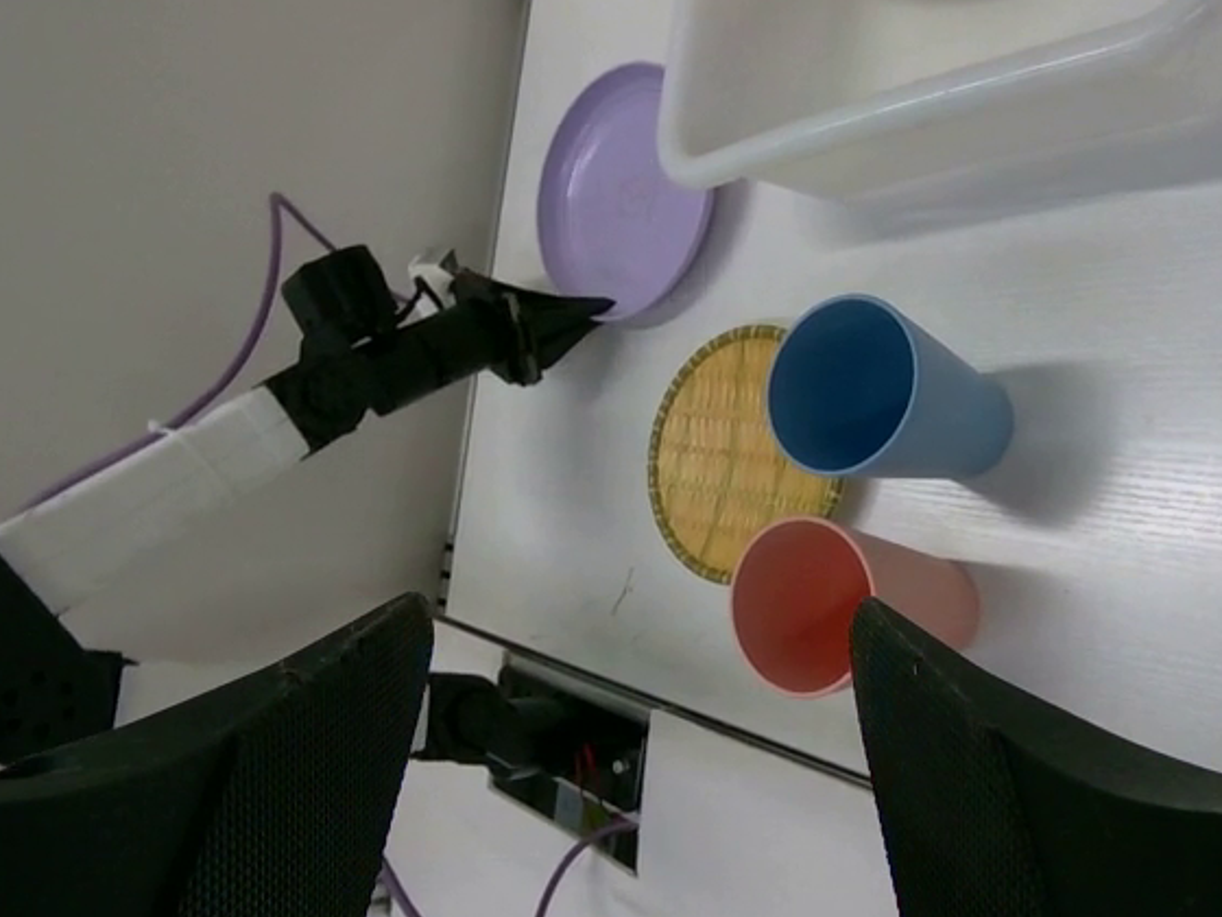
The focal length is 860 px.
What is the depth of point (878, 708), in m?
0.128
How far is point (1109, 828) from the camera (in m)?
0.060
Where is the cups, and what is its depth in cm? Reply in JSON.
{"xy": [882, 402], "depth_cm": 46.4}
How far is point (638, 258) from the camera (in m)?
0.708
